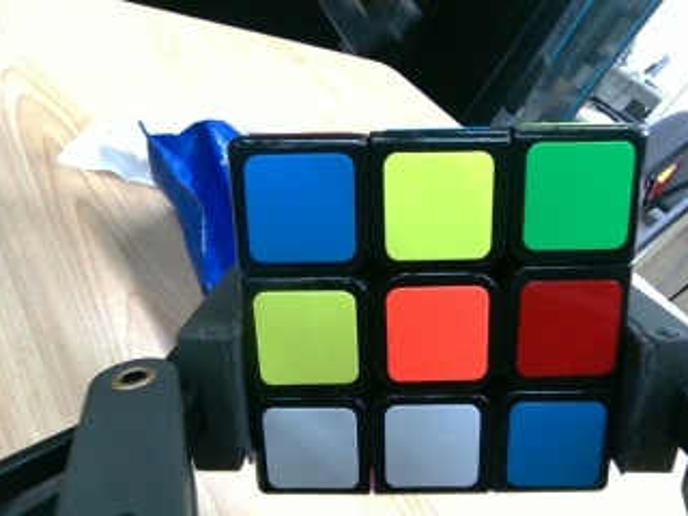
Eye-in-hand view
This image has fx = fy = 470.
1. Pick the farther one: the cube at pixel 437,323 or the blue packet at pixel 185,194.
the blue packet
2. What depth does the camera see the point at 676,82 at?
around 358.6 centimeters
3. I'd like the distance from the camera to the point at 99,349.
around 17.2 centimeters
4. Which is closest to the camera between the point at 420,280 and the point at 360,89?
the point at 420,280
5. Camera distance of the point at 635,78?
around 365.8 centimeters
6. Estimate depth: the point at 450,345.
around 7.4 centimeters
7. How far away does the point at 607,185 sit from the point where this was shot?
around 6.7 centimeters
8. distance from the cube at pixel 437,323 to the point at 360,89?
around 48.6 centimeters
